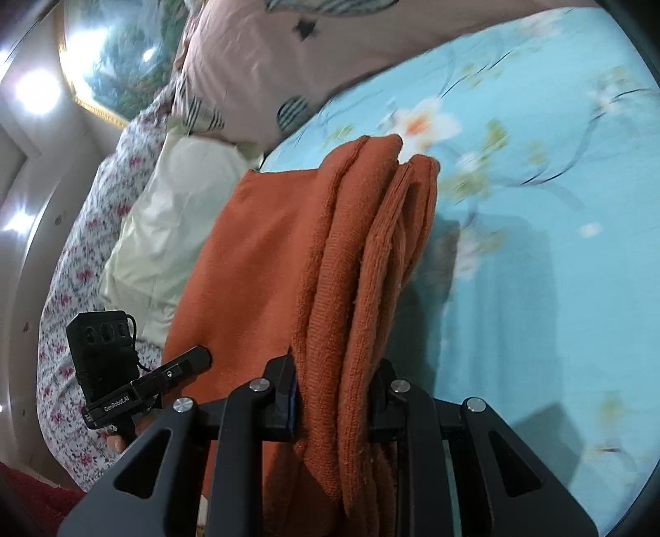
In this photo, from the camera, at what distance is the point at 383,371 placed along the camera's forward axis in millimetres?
91

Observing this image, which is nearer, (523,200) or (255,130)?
(523,200)

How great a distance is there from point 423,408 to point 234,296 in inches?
6.15

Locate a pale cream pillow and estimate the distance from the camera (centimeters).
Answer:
[164,231], 50.4 centimeters

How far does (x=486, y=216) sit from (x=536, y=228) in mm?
41

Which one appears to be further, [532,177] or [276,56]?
[276,56]

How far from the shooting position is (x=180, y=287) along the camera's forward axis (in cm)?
53.4

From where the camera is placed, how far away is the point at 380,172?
12.0 cm

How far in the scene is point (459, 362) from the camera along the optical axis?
12.9 cm

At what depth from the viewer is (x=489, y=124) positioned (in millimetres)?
160

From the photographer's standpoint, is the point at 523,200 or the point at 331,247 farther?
the point at 523,200

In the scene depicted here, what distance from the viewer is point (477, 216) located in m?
0.159

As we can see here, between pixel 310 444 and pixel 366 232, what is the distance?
0.291ft

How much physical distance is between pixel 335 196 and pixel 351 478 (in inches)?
4.94

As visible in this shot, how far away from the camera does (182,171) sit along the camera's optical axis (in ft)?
1.770

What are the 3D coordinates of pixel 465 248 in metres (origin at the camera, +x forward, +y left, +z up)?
(0.158, -0.097, 0.017)

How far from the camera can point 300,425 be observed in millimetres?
82

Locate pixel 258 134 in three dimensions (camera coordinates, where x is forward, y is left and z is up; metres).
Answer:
(0.538, 0.168, 0.339)
